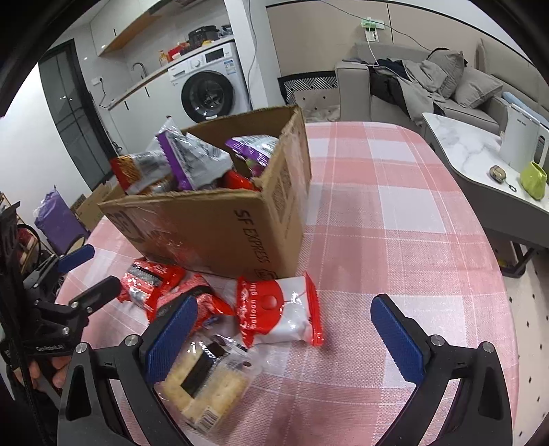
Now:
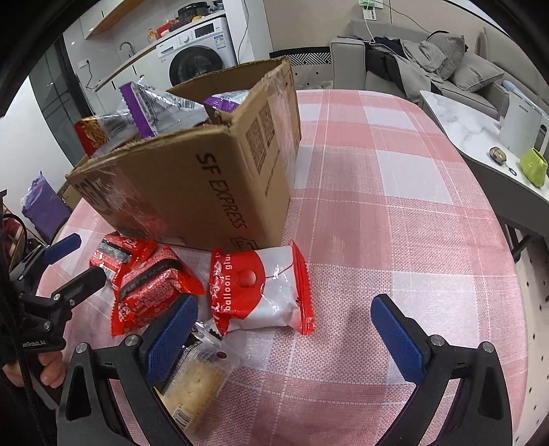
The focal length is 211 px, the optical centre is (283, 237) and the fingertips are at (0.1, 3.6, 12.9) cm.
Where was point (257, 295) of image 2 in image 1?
[277, 315]
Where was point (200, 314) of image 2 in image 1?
[226, 331]
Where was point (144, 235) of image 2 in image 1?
[173, 262]
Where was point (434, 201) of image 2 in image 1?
[428, 231]
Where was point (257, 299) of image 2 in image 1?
[277, 318]
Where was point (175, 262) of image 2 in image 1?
[207, 288]
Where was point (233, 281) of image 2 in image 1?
[258, 304]
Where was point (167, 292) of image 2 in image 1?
[202, 313]
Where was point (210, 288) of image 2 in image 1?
[237, 309]
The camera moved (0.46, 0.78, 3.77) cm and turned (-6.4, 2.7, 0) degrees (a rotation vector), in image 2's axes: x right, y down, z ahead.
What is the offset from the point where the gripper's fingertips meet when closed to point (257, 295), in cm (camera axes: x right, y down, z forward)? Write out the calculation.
Match in image 1: (277, 315)
Lens distortion: too large to triangulate
Depth ≈ 13.6 cm
Right of the camera = (x - centre x) × depth / focal length = (257 - 283) × 13.6 / 211 = -1.7 cm
Down from the camera = (y - centre y) × depth / focal length = (295 - 237) × 13.6 / 211 = 3.7 cm
Offset = (right, down, depth) - fingertips = (-1.7, 3.7, 13.6) - (0.1, 3.6, 12.9) = (-1.8, 0.1, 0.7) cm
Is that point where the fingertips would close? maybe
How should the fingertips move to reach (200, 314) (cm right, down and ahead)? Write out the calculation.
Match in image 1: (226, 331)
Lens distortion: too large to triangulate
Depth ≈ 14.9 cm
Right of the camera ≈ -6.6 cm
Down from the camera ≈ 6.1 cm
Offset = (right, down, depth) - fingertips = (-6.6, 6.1, 14.9) - (0.1, 3.6, 12.9) = (-6.7, 2.5, 2.0) cm
Is that point where the fingertips would close? no
